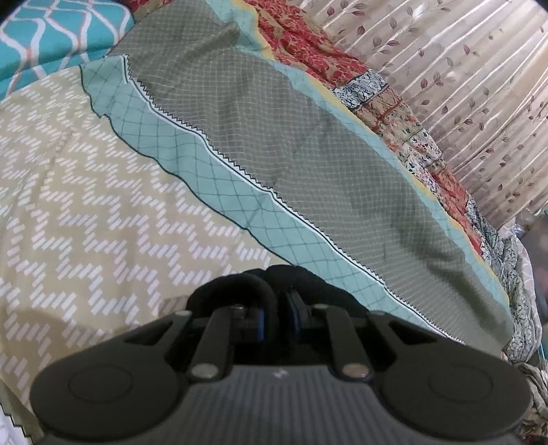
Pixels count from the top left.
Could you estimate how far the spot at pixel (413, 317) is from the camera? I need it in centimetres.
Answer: 39.0 cm
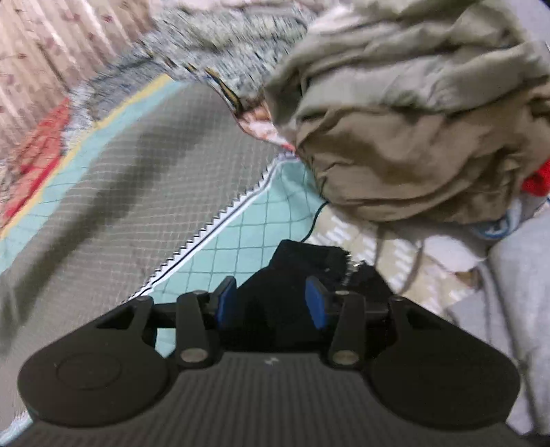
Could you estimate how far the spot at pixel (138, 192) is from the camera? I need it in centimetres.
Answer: 36.3 cm
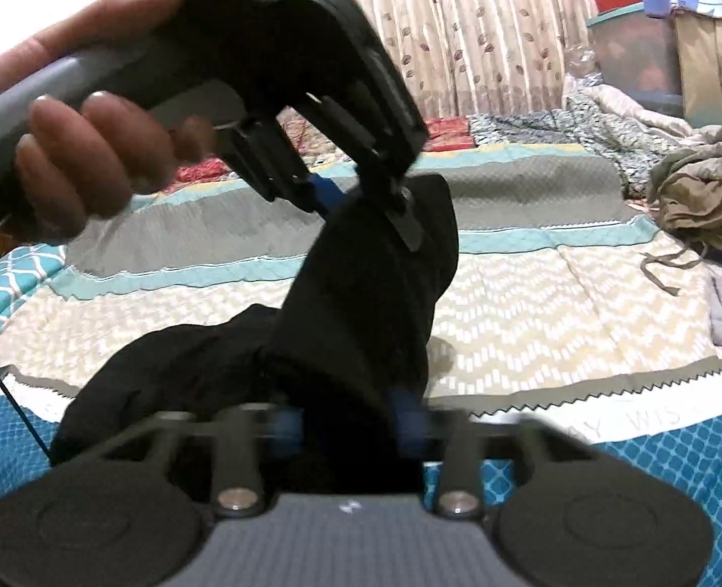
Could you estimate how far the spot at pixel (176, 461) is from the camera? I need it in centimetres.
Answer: 6.5 cm
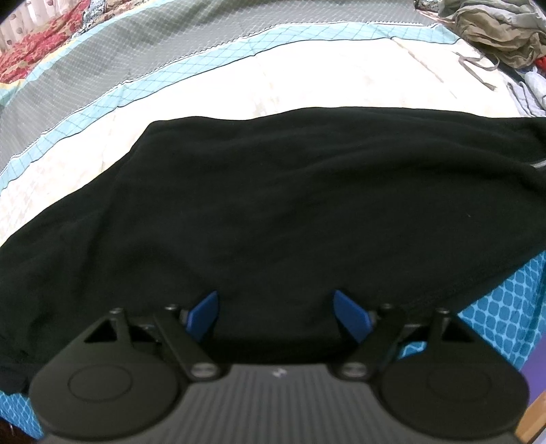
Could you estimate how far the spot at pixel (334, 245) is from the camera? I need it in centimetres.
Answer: 15.9 cm
